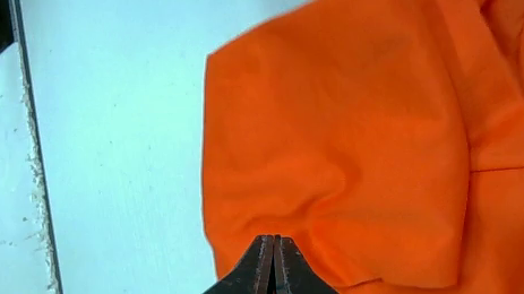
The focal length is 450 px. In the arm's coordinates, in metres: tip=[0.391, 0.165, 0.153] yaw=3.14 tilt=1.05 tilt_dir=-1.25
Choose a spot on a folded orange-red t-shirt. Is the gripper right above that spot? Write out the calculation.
Folded orange-red t-shirt: pixel (367, 150)
Spot straight below the gripper: (377, 239)
Offset right in the picture: about -0.005 m
Offset up in the picture: about 0.051 m
Picture right, in the arm's axes = (cos(yaw), sin(yaw)) = (cos(3.14), sin(3.14)) = (-1.000, 0.002)
Picture up, in the arm's axes = (-sin(yaw), cos(yaw)) = (-0.002, -1.000)
Move = offset right * picture right + offset up * picture up = -0.005 * (-1.000, 0.002) + 0.051 * (-0.002, -1.000) = (0.005, -0.051) m
Goal = tip + move = (0.391, 0.165) + (0.005, -0.051) = (0.396, 0.114) m
Distance to move = sqrt(0.005^2 + (-0.051)^2) = 0.051 m
Lined up (within 0.02 m)? 0.051 >= 0.02, so no
